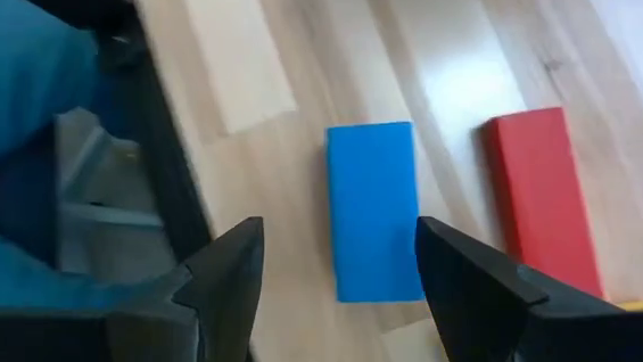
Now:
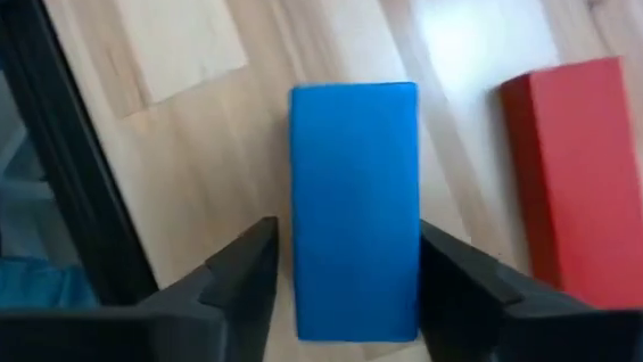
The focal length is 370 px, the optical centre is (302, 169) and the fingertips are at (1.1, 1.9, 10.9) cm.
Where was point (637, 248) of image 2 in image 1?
[581, 241]
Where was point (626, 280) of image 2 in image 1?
[574, 264]
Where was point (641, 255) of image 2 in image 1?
[584, 246]
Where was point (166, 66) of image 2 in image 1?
[239, 109]
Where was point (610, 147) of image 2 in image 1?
[558, 169]
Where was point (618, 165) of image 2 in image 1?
[564, 182]
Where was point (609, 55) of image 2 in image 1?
[556, 105]
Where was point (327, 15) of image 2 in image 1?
[354, 76]
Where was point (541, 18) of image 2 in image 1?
[511, 79]
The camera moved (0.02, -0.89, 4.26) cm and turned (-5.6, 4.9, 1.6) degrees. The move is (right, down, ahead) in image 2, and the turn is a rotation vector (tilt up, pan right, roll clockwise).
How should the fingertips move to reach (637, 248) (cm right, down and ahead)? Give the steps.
Match in image 1: (581, 241)
Lens distortion: small
Without the rotation = (581, 241) rotated by (5.6, -4.9, -1.6) degrees = (532, 194)
Shift in x = 532 − 637 = -105 px
Pixels from centre = 532 − 302 = 230 px
Depth = (focal length × move right − pixels from centre × move ahead) / shift = (370 × 0.02 − 230 × 4.26) / (-105) = (7.4 − 979.8) / (-105) = -972.4 / (-105) = 9.3 cm
Right of the camera = (x − centre x) × depth / focal length = (637 − 302) × 9.3 / 370 = 8.4 cm
Down from the camera = (y − centre y) × depth / focal length = (248 − 169) × 9.3 / 370 = 2.0 cm
Offset = (right, down, depth) − fingertips = (8.4, 2.0, 9.3) − (1.1, 1.9, 10.9) = (7.3, 0.1, -1.6) cm
Is that point where the fingertips would close? no
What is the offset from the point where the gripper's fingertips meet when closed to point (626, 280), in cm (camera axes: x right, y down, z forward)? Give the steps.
Match in image 1: (574, 264)
Lens distortion: small
Without the rotation = (574, 264) rotated by (5.6, -4.9, -1.6) degrees = (526, 216)
Shift in x = 526 − 626 = -100 px
Pixels from centre = 526 − 302 = 224 px
Depth = (focal length × move right − pixels from centre × move ahead) / shift = (370 × 0.02 − 224 × 4.26) / (-100) = (7.4 − 954.24) / (-100) = -946.84 / (-100) = 9.5 cm
Right of the camera = (x − centre x) × depth / focal length = (626 − 302) × 9.5 / 370 = 8.3 cm
Down from the camera = (y − centre y) × depth / focal length = (280 − 169) × 9.5 / 370 = 2.9 cm
Offset = (right, down, depth) − fingertips = (8.3, 2.9, 9.5) − (1.1, 1.9, 10.9) = (7.2, 1.0, -1.4) cm
Is that point where the fingertips would close? no
